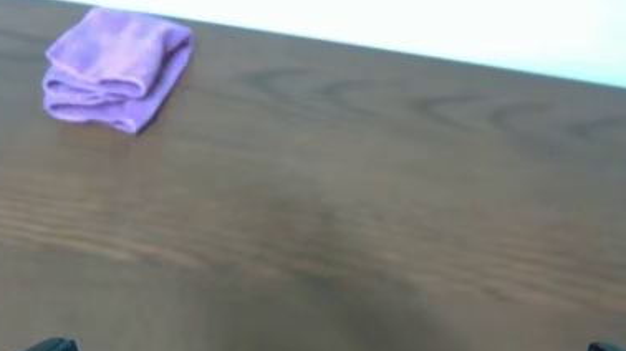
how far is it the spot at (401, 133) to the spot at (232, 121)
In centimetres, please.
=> 18.5 centimetres
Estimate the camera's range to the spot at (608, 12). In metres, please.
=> 0.666 metres
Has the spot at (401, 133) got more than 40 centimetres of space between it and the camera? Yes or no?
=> Yes
